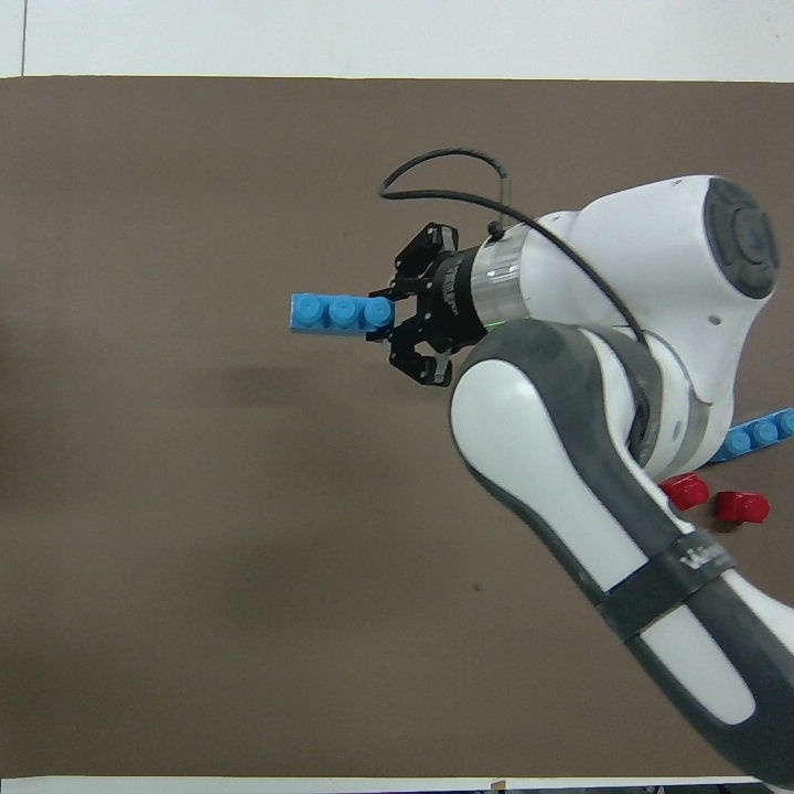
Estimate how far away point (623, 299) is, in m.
0.440
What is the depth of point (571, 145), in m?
0.890
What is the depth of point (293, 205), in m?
0.885
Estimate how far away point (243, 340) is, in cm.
86.6
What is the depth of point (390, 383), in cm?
86.2
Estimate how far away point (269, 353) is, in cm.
86.9
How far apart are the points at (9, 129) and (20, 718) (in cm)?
66.6
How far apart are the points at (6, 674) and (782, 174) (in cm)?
104.5
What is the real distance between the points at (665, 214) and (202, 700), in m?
0.673
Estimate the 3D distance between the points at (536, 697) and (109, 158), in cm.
78.0
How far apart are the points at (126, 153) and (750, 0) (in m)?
0.776
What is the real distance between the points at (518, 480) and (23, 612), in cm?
64.2
